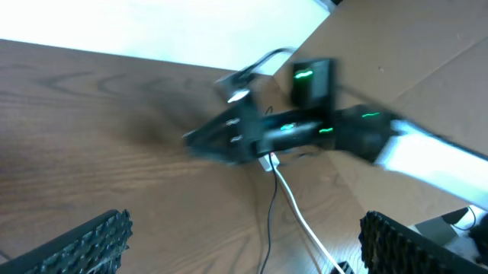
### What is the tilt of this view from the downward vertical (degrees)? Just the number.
55

